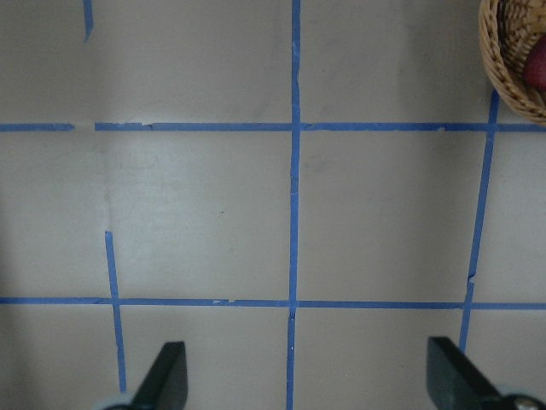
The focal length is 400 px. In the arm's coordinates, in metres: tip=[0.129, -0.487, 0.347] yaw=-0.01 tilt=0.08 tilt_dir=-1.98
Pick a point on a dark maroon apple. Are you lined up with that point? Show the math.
Dark maroon apple: at (531, 66)
Spot straight below the gripper: (292, 200)
Offset right in the image ≈ 0.254 m
Offset up in the image ≈ 0.151 m
Image right, in the arm's axes = (cos(yaw), sin(yaw)) = (cos(-0.01), sin(-0.01)) = (1.000, -0.010)
Image up, in the arm's axes = (-sin(yaw), cos(yaw)) = (0.010, 1.000)
Move = offset right × image right + offset up × image up = 0.254 × (1.000, -0.010) + 0.151 × (0.010, 1.000) = (0.256, 0.148) m
New position = tip + move = (0.129, -0.487) + (0.256, 0.148) = (0.385, -0.339) m
Distance to move = √(0.256² + 0.148²) = 0.296 m
Lined up (within 0.02 m)? 0.296 ≥ 0.02, so no
